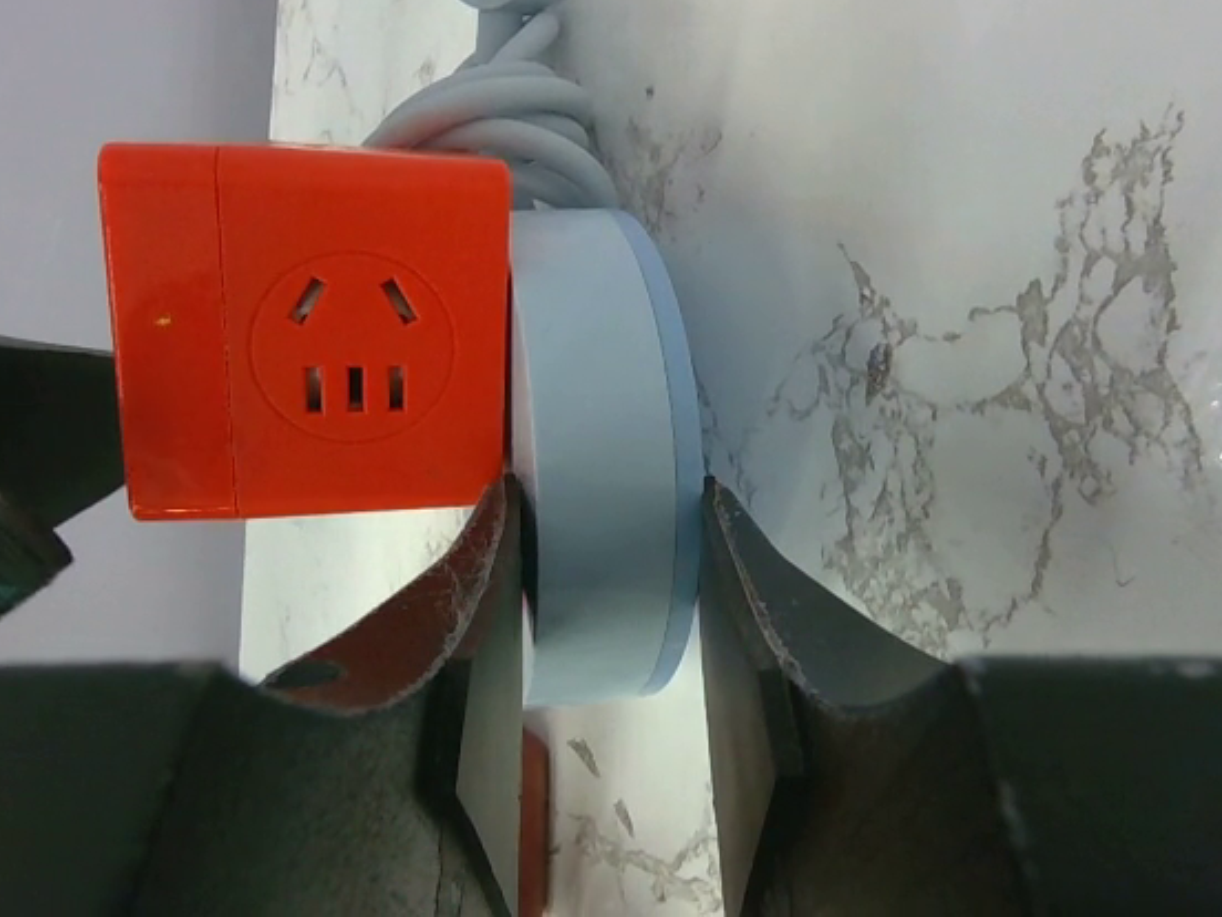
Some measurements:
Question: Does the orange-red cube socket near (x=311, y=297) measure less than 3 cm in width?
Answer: no

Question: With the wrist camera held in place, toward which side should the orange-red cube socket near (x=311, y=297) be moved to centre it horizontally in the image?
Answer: right

